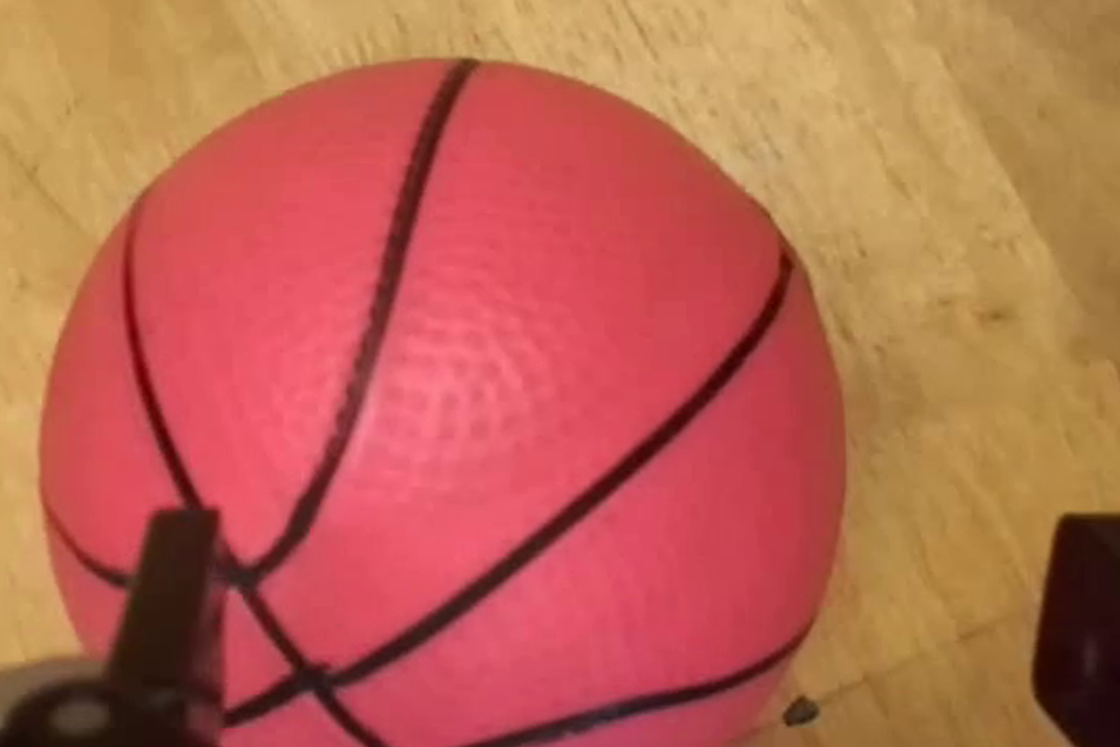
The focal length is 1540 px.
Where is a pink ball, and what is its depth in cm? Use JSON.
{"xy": [472, 425], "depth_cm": 19.3}
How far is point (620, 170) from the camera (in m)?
0.208
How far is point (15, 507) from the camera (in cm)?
30.6
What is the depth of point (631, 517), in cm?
19.6
